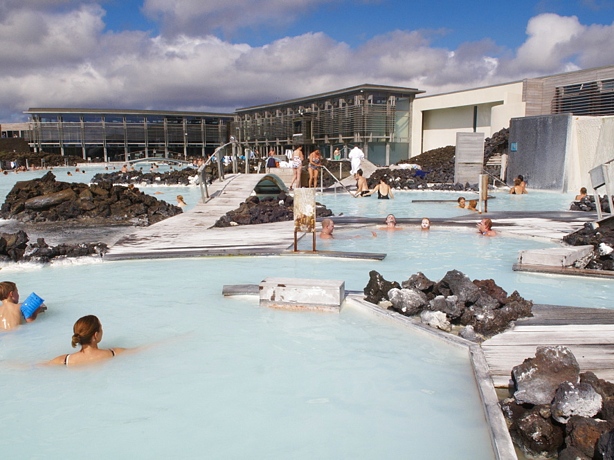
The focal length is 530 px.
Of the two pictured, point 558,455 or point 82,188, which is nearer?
point 558,455

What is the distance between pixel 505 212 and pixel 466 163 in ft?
27.8

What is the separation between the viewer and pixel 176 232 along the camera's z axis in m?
9.80

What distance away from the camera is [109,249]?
26.4 ft

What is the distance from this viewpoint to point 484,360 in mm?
3701

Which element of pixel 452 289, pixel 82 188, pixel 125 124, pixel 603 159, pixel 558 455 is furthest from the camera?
pixel 125 124

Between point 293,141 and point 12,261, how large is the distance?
37.5 meters

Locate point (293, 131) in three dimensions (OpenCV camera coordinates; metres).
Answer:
(-1.14, -8.18, 44.05)

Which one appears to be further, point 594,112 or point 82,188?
point 594,112

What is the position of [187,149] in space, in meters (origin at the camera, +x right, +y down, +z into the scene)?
(-11.95, -8.09, 52.98)

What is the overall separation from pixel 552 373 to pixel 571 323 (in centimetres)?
136

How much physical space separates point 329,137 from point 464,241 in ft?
102

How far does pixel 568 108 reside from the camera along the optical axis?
921 inches

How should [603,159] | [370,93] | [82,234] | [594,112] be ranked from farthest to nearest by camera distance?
[370,93], [594,112], [603,159], [82,234]

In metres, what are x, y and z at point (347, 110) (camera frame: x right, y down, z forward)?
(2.82, -8.25, 36.44)

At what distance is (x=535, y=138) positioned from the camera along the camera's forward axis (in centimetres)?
1950

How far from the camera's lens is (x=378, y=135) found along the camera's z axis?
35573mm

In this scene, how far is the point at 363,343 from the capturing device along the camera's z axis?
4417 millimetres

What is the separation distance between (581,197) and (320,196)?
8.83 m

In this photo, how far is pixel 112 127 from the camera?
1931 inches

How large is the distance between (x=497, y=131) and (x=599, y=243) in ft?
65.7

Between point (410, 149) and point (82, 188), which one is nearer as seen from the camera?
point (82, 188)

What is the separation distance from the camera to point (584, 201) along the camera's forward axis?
42.5 ft
